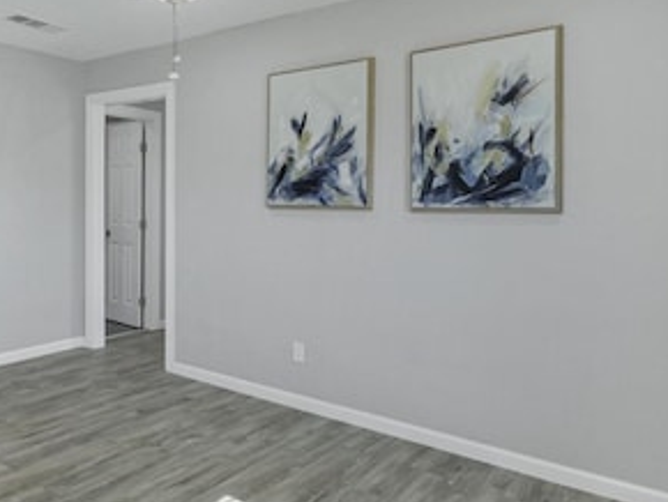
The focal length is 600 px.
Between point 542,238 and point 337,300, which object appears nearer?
point 542,238

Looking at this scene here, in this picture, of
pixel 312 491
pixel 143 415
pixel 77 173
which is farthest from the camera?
pixel 77 173

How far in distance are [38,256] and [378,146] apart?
10.1 feet

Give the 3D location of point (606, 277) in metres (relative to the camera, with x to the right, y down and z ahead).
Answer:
(1.22, 0.10, 3.18)

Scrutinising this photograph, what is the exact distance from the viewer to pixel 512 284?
11.1ft

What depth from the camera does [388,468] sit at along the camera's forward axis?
3367mm

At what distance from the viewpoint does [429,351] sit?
12.0ft

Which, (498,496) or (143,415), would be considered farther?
(143,415)

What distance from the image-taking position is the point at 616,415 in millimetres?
3214

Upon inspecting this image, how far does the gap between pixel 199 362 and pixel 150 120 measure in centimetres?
276

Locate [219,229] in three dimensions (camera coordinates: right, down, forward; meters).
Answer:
(-0.88, -0.17, 4.40)

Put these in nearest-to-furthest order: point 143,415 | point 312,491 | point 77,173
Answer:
point 312,491
point 143,415
point 77,173

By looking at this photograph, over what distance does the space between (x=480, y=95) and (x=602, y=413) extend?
1.64m

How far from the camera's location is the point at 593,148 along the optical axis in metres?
3.14

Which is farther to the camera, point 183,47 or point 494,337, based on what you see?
point 183,47

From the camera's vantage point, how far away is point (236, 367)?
4417mm

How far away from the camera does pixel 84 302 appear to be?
17.3 ft

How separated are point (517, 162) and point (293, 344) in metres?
1.82

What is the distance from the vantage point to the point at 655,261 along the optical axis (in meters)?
3.08

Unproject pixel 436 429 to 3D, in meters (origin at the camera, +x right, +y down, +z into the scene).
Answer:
(0.51, 0.97, 3.68)

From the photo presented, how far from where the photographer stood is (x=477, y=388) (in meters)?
3.53

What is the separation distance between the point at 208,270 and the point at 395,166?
1.66 metres

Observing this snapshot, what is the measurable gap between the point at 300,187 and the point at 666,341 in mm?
2050
